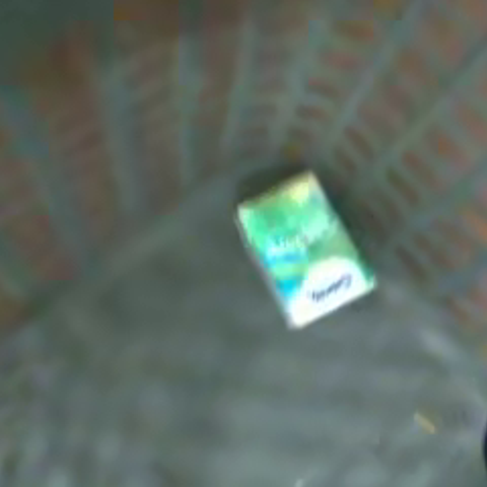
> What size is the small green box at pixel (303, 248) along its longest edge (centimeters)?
Best guess, 7.7 cm.
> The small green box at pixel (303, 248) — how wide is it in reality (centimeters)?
Around 5.3 cm across.
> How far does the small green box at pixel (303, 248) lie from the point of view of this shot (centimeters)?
Maybe 36.6 cm.
